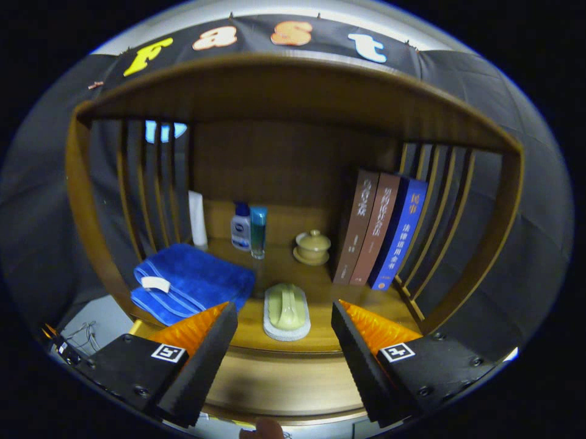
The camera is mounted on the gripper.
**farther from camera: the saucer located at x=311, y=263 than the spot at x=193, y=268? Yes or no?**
yes

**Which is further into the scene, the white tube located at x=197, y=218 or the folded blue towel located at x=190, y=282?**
the white tube

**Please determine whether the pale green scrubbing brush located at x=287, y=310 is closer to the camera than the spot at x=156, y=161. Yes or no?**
yes

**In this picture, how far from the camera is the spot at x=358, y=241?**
35.4cm

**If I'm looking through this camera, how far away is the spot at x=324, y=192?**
47.8cm

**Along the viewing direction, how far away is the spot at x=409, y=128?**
26.3cm

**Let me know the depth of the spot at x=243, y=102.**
23.2cm

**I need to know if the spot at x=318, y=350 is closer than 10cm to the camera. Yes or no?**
no

